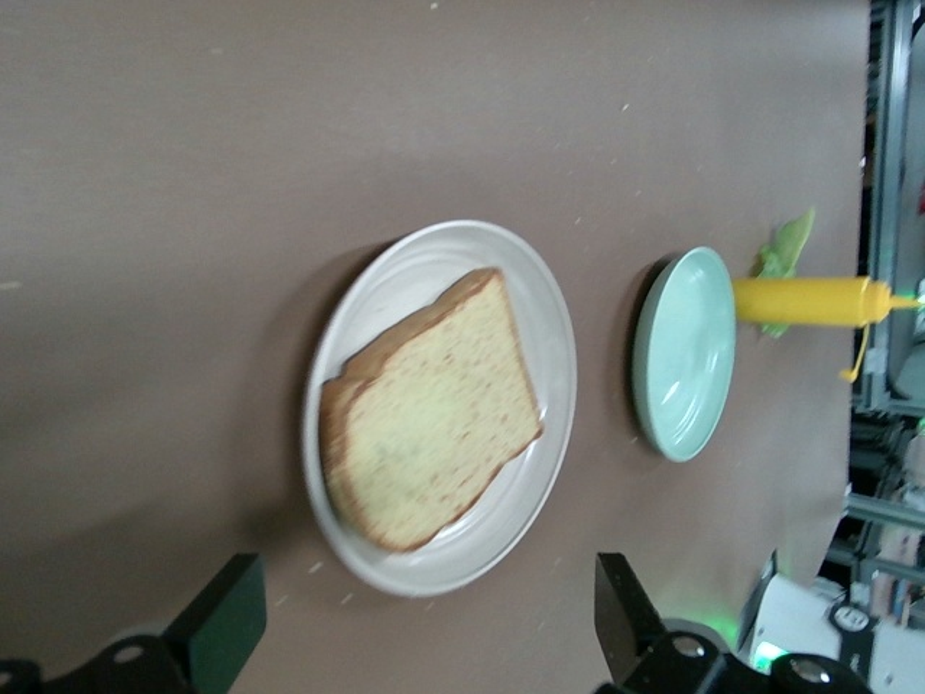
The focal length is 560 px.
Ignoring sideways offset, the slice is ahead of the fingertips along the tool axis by 12.5 centimeters.
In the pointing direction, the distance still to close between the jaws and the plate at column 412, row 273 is 13.4 centimeters.
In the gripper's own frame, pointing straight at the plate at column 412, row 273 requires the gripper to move up.
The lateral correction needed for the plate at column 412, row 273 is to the left.
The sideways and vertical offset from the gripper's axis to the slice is 1.0 centimeters left and 2.2 centimeters up.
